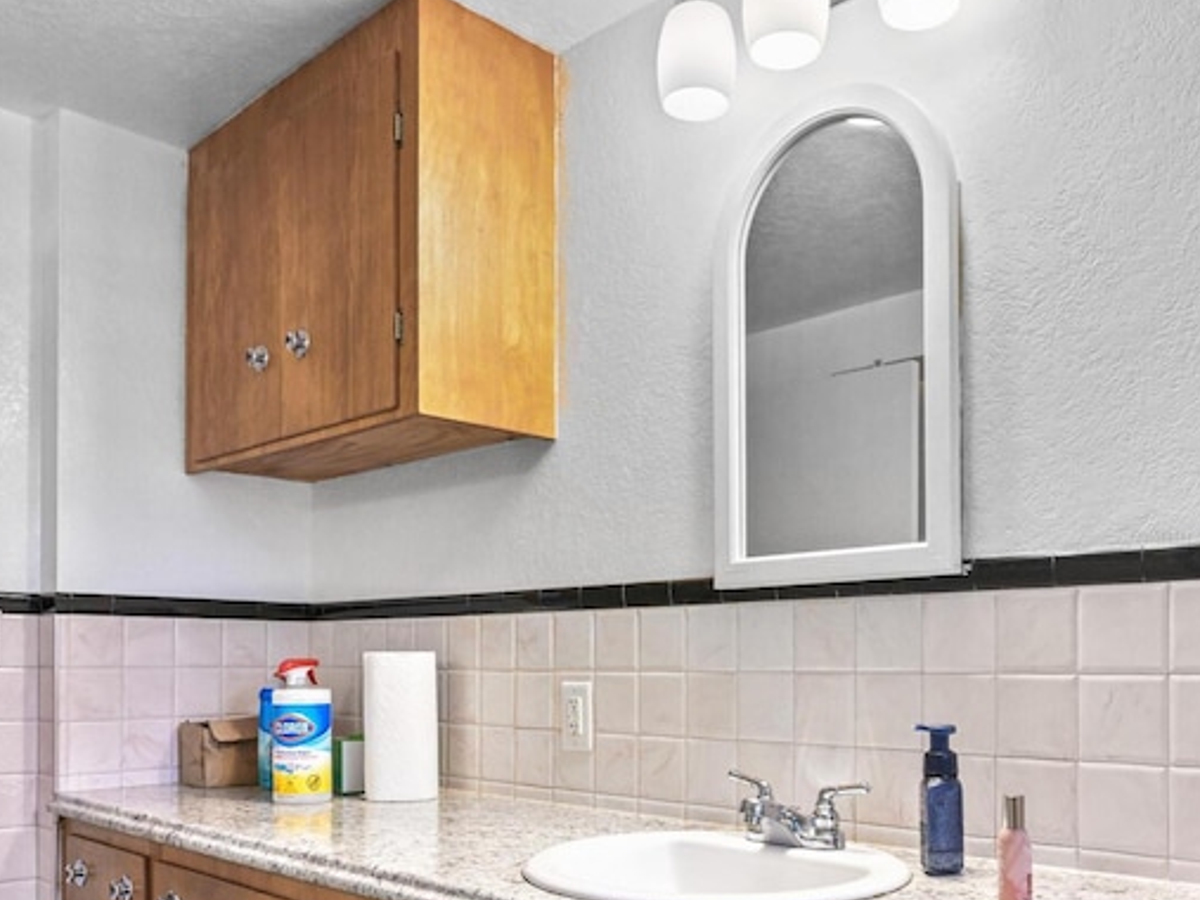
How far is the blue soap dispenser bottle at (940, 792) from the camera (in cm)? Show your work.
Opposite edges: (939, 725), (942, 878)
True span ≈ 18.7 cm
Span in pixels = sqrt((942 - 939)^2 + (878 - 725)^2) = 153 px
Focal length ≈ 1190 px
Depth = focal length * true span / span in pixels = 1190 * 18.7 / 153 = 145.4 cm
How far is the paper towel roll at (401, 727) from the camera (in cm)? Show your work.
Opposite edges: (399, 651), (402, 804)
True span ≈ 28.3 cm
Span in pixels = sqrt((402 - 399)^2 + (804 - 651)^2) = 153 px
Depth = focal length * true span / span in pixels = 1190 * 28.3 / 153 = 220.1 cm
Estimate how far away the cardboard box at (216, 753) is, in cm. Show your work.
Opposite edges: (177, 753), (257, 753)
True span ≈ 16.8 cm
Span in pixels = 257 - 177 = 80 px
Depth = focal length * true span / span in pixels = 1190 * 16.8 / 80 = 249.9 cm
